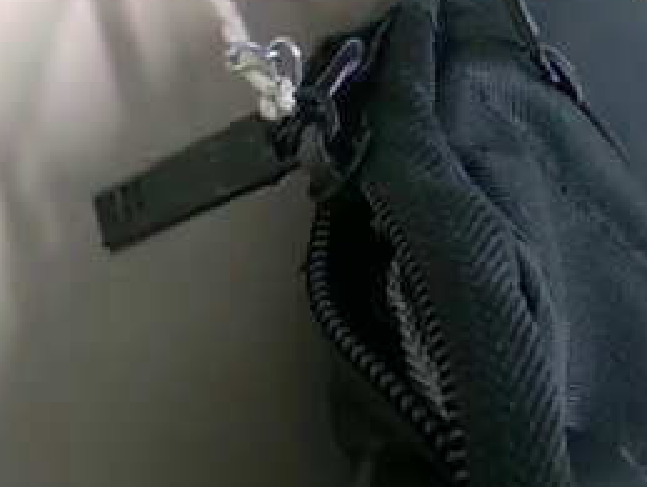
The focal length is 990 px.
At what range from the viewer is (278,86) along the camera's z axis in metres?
0.11

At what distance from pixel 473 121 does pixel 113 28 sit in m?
0.06

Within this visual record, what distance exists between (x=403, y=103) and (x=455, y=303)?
0.04 m

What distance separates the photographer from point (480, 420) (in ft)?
0.23

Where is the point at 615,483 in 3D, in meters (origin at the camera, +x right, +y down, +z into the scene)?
(0.023, 0.019, 0.075)

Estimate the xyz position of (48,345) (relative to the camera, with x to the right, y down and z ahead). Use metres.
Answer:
(-0.031, 0.012, 0.113)

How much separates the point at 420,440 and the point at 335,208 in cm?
3.0

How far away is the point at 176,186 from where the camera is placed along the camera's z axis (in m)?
0.12

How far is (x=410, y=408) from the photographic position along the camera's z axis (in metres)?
0.08

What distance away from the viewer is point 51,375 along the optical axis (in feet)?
0.37

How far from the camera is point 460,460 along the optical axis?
70mm

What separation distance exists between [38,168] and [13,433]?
36 millimetres

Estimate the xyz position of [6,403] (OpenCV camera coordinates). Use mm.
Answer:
(-33, 17, 106)

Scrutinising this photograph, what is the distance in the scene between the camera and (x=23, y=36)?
0.450 ft

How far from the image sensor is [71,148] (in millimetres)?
133

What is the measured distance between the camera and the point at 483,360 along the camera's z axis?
0.239ft

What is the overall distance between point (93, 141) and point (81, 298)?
0.085 feet

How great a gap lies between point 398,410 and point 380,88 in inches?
1.68
